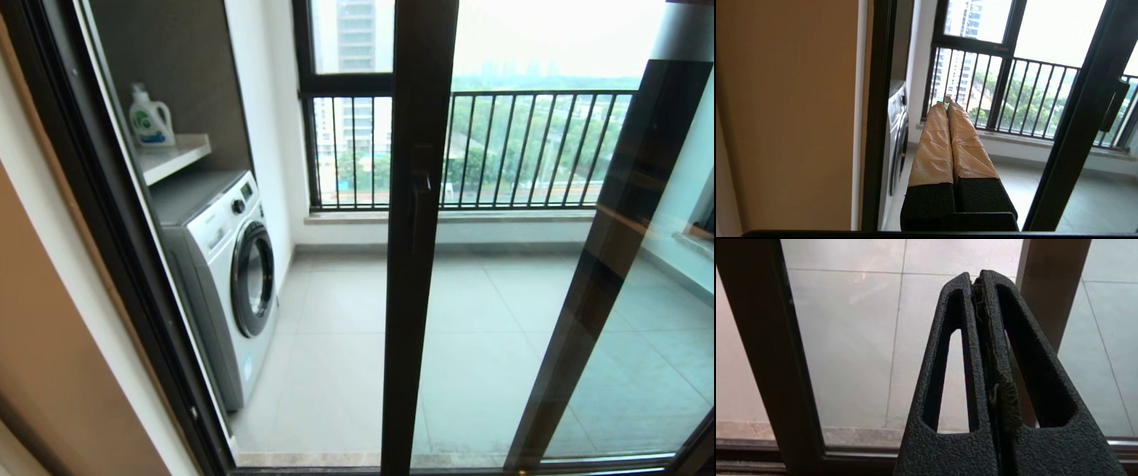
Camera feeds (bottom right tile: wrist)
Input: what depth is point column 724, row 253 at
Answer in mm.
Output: 594 millimeters, roughly.
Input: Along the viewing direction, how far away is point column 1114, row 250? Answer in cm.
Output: I'd estimate 58.5 centimeters.
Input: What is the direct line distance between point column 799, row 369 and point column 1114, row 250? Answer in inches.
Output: It comes to 20.0 inches.
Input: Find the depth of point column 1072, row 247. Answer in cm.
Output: Depth: 58.6 centimeters.
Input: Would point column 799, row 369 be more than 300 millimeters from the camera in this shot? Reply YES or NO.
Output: YES
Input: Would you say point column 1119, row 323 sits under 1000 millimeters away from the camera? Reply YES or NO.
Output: YES
